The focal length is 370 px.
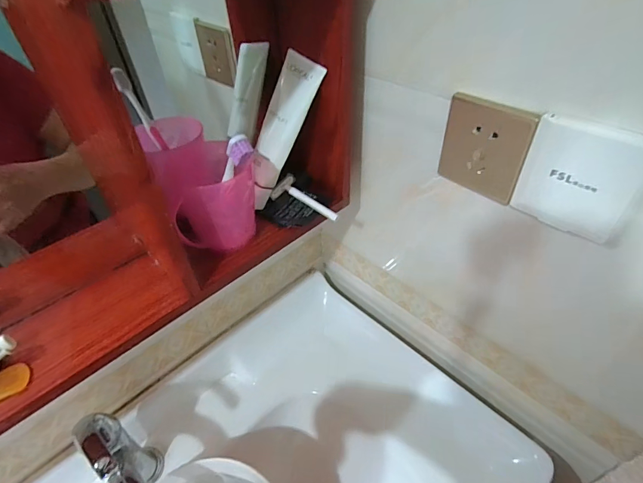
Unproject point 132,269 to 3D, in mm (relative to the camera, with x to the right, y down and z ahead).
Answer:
(-209, 31, 414)

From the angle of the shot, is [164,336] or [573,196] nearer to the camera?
[573,196]

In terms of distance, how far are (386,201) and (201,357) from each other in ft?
1.266

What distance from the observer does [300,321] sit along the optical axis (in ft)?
2.265

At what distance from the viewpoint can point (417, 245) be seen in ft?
1.726

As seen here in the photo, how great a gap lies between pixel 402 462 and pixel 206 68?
0.726m

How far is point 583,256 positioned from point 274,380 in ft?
1.666

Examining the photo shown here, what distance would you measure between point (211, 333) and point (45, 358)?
0.285 meters

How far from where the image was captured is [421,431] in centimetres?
59.5

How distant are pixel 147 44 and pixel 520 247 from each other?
83.0 cm

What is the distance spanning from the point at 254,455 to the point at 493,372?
1.288ft

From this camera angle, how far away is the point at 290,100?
42.4 centimetres

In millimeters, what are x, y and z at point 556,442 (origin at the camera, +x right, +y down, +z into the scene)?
(330, 281, 522)

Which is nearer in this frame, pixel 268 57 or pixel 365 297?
pixel 268 57

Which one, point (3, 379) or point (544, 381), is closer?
point (3, 379)

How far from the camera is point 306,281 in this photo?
71.3cm

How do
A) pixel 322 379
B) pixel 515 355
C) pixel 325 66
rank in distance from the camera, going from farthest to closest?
1. pixel 322 379
2. pixel 515 355
3. pixel 325 66

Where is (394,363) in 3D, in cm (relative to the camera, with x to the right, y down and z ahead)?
(12.9, 21.6, 66.0)

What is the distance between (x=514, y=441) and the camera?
0.519m

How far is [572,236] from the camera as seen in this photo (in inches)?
13.58

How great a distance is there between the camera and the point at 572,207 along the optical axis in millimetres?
328

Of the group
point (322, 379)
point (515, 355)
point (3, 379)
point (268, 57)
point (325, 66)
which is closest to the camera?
point (3, 379)

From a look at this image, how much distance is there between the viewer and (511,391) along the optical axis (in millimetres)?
537
